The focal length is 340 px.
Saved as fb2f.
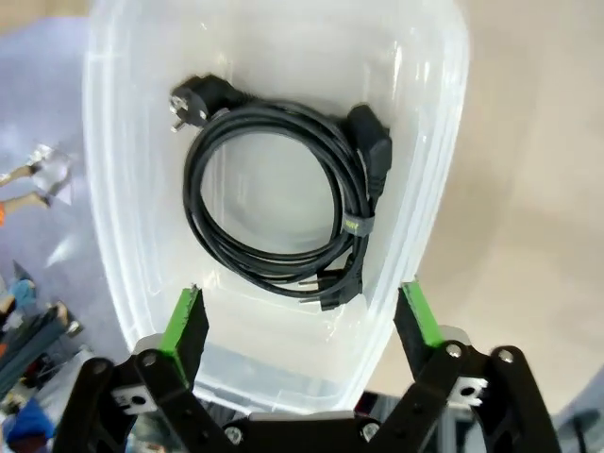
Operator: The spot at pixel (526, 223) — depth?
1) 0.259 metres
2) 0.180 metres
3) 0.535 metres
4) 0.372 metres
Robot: 1
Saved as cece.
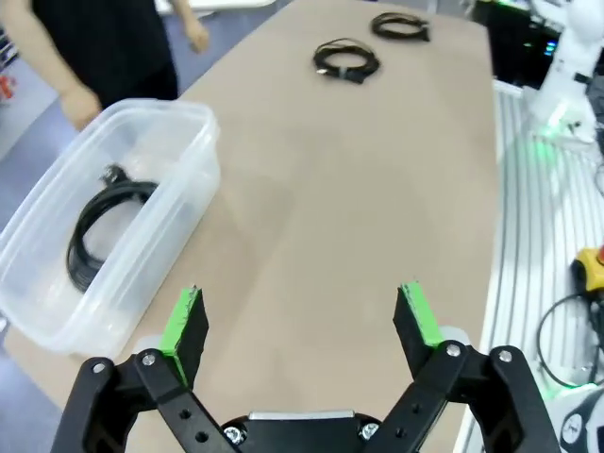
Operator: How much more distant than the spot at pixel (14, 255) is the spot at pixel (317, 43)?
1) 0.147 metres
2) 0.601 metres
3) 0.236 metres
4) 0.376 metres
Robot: 4
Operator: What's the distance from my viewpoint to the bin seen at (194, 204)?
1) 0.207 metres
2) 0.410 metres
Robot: 2
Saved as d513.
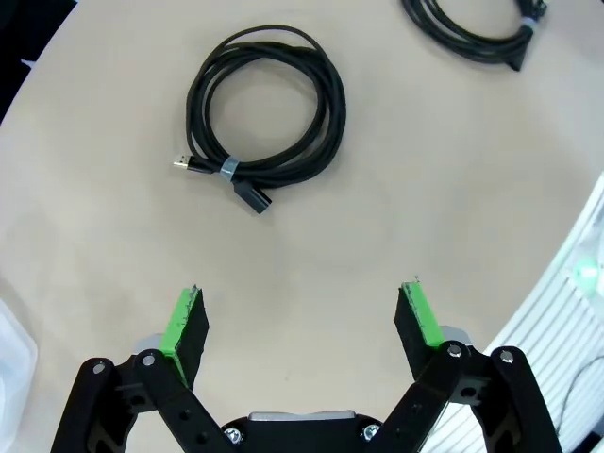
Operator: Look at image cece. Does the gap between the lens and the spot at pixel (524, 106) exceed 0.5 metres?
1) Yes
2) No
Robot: 1
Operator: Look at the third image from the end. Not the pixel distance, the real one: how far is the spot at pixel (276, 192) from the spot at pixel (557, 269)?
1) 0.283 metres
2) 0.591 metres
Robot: 1
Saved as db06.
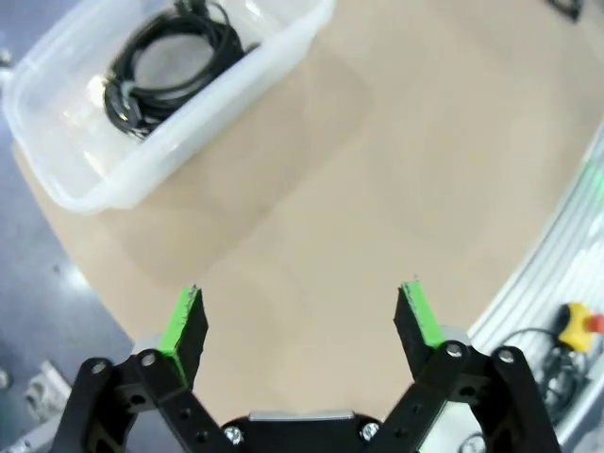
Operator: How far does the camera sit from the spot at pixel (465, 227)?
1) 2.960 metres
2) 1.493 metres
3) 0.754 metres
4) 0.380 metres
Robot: 4
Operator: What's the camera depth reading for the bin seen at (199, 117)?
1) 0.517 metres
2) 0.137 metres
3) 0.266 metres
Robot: 3
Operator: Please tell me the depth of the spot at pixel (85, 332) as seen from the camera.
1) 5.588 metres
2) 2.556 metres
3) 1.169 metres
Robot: 3
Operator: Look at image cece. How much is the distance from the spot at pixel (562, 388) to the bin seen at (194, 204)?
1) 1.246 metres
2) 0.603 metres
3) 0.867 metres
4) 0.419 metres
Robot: 2
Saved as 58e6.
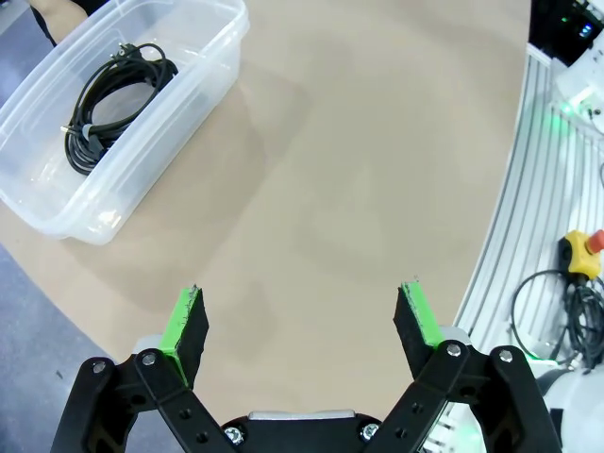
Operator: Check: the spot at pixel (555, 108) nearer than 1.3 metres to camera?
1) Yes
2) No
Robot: 1
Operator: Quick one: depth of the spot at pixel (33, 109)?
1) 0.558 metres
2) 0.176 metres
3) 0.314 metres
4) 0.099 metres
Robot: 3
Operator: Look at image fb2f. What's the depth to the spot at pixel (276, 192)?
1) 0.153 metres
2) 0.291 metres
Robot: 2
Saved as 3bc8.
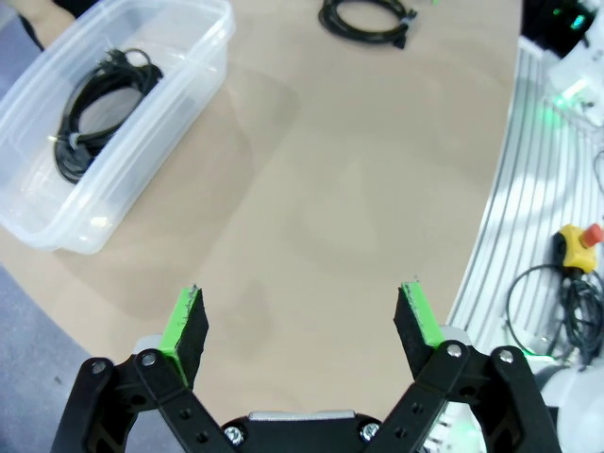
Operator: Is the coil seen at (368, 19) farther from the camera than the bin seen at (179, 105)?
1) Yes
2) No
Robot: 1
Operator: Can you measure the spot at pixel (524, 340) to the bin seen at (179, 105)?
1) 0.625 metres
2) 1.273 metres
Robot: 1
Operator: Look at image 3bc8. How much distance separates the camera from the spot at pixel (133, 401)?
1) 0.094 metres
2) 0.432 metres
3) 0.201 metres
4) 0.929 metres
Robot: 1
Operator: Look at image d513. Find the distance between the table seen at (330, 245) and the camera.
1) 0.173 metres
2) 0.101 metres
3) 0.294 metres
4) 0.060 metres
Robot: 3
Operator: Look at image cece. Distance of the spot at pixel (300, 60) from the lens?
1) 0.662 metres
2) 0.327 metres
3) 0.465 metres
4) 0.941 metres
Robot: 1
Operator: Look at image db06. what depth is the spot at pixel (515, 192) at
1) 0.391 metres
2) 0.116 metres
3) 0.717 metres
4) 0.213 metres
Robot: 1
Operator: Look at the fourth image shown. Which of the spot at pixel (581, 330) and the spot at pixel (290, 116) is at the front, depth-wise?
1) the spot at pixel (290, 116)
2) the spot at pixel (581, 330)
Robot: 1
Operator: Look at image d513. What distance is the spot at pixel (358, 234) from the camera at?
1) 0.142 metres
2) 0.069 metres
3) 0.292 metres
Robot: 3
